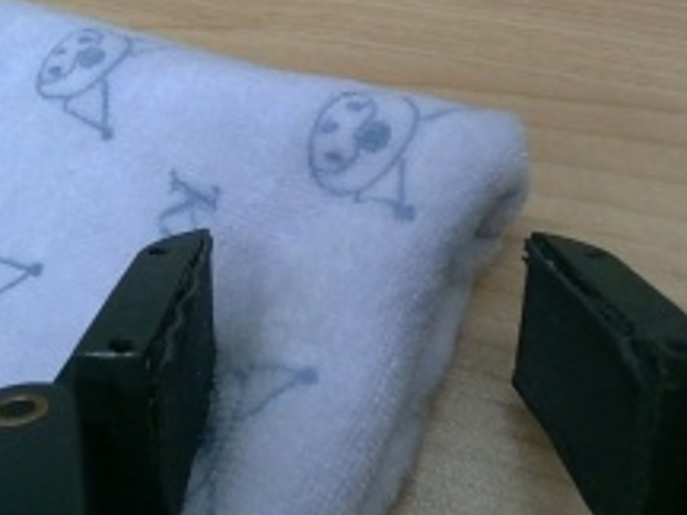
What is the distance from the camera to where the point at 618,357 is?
0.240 feet

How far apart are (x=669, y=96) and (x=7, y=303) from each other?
0.13 meters

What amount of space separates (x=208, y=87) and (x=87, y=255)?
0.03 meters

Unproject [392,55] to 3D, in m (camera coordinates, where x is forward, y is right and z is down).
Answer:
(0.156, 0.011, -0.046)

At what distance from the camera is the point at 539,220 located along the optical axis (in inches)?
5.14

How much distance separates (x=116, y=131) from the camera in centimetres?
11.5

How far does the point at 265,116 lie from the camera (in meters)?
0.11

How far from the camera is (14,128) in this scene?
12.2 centimetres

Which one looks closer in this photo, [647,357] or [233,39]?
[647,357]

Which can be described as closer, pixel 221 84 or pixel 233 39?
pixel 221 84

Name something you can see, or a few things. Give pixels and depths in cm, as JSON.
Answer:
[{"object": "towel", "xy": [33, 227], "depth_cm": 11.2}]

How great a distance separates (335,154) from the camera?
0.10m

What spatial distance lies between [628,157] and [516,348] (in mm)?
47

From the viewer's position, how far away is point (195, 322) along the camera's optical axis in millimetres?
77

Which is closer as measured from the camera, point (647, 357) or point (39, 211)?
point (647, 357)

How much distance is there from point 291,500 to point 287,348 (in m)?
0.02

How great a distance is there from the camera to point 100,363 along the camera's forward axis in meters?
0.06

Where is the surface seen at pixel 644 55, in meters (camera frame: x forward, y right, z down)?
(0.148, 0.064, -0.043)
